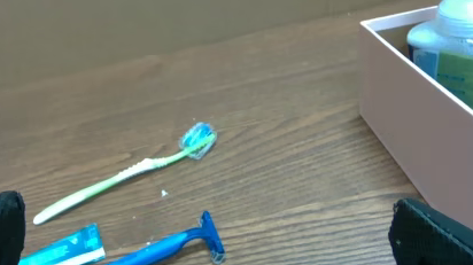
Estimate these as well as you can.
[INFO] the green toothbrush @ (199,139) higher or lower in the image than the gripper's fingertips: Higher.
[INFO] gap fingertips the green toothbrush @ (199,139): 29 centimetres.
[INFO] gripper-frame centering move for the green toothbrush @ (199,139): Left 1 centimetre, then down 15 centimetres.
